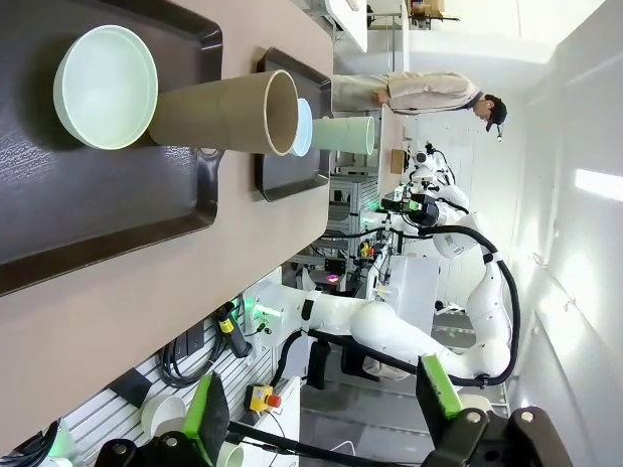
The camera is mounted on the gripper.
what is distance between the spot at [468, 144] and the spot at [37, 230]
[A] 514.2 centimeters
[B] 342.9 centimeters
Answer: A
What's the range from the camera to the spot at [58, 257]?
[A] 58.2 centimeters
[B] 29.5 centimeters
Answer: B
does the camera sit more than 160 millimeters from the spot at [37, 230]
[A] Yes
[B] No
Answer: A
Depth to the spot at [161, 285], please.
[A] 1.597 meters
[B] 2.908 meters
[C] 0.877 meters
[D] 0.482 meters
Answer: D
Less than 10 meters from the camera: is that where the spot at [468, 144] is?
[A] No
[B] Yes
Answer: B
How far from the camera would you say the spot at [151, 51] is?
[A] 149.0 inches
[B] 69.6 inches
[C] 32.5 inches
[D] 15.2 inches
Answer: D
